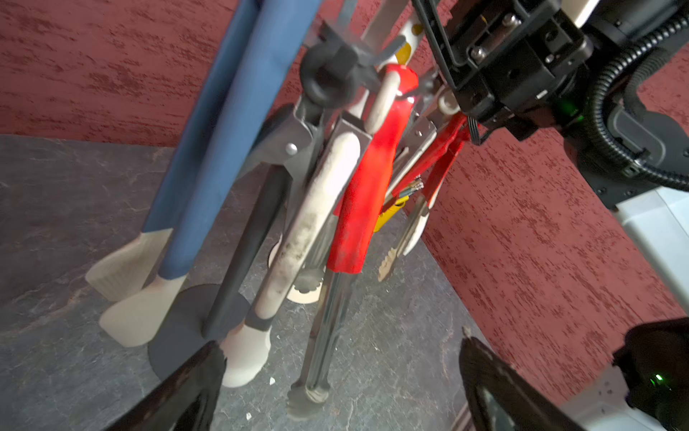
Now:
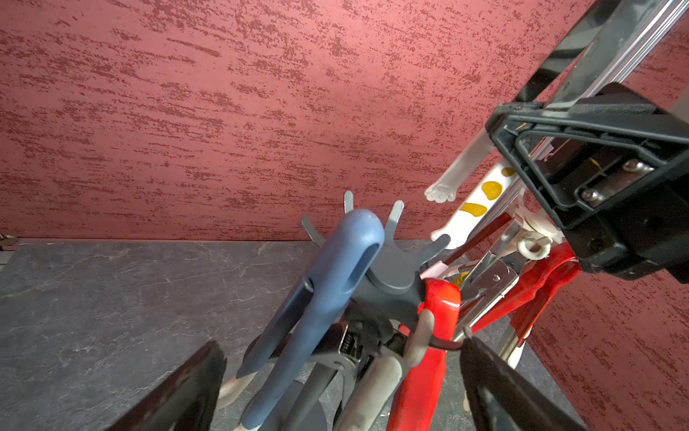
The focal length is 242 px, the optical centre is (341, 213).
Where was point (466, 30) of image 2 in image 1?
out of view
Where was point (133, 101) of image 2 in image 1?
out of view
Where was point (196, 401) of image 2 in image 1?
on the gripper
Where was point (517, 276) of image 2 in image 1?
[435, 131]
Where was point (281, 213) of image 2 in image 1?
[180, 109]
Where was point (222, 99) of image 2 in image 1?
out of view
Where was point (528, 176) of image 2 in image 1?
moved
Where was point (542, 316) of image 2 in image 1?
[435, 220]
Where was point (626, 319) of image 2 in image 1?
[488, 213]
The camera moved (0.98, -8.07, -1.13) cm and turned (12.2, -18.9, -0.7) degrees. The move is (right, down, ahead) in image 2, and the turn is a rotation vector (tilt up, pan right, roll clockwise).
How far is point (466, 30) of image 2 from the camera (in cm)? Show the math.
Same point in image 1: out of view, so can't triangulate
Depth ≈ 41.3 cm
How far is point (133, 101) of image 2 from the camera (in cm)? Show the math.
Same point in image 1: out of view, so can't triangulate
Depth ≈ 36.7 cm
